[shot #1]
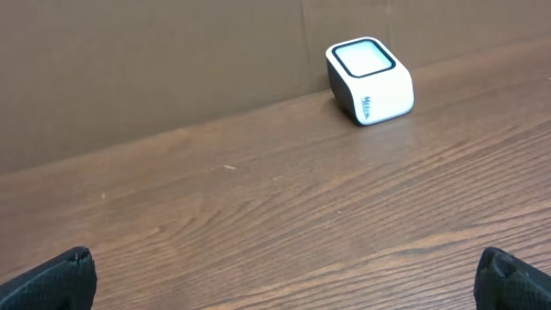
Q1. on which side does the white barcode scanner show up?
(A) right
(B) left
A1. A

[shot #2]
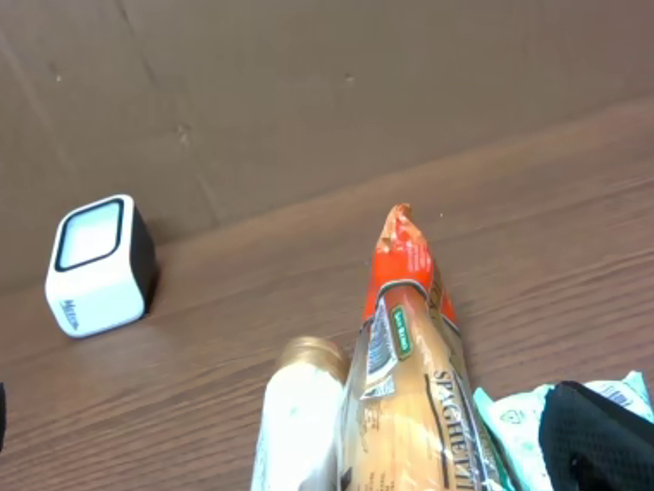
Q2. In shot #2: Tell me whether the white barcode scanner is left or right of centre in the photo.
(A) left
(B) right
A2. A

